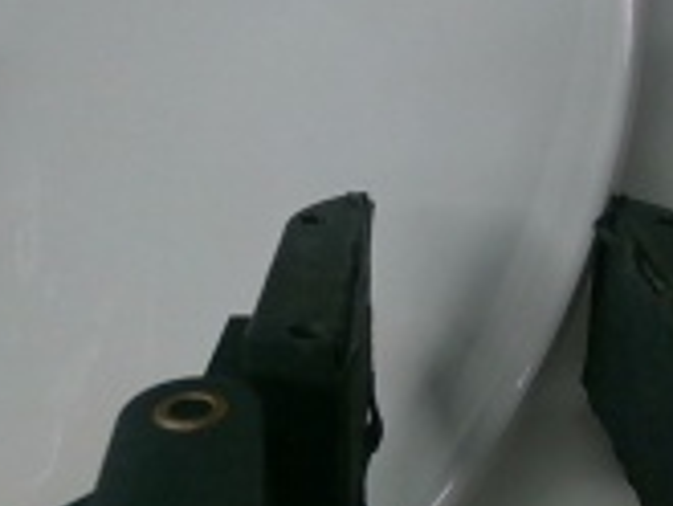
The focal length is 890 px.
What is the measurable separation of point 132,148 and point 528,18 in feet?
0.30

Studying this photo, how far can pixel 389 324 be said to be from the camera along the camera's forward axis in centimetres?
12.3

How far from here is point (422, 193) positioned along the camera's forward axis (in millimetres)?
131

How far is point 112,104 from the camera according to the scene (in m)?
0.19

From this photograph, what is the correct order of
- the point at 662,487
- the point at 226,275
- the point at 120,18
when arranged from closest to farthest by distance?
1. the point at 662,487
2. the point at 226,275
3. the point at 120,18

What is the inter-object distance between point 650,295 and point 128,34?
14.1 centimetres

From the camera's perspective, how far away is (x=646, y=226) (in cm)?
8.6

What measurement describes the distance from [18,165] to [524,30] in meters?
0.12

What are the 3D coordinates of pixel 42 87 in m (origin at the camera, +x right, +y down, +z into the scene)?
(-0.063, -0.036, 0.194)

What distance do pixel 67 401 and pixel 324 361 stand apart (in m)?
0.12

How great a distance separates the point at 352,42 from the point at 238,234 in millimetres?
41

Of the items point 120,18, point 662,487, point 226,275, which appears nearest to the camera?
point 662,487

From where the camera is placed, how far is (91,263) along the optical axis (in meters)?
0.18

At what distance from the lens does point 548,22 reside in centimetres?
11.7

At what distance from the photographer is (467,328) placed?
110 millimetres

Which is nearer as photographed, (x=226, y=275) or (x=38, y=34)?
(x=226, y=275)

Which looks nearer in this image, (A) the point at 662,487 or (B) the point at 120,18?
(A) the point at 662,487

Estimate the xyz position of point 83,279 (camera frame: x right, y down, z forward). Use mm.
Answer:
(-50, 5, 181)

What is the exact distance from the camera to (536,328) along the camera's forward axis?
95 mm

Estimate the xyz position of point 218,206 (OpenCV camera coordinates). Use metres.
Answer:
(-0.022, -0.009, 0.168)

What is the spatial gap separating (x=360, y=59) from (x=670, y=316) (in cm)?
9.3

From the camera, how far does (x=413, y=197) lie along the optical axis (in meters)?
0.13

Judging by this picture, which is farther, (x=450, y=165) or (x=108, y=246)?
(x=108, y=246)
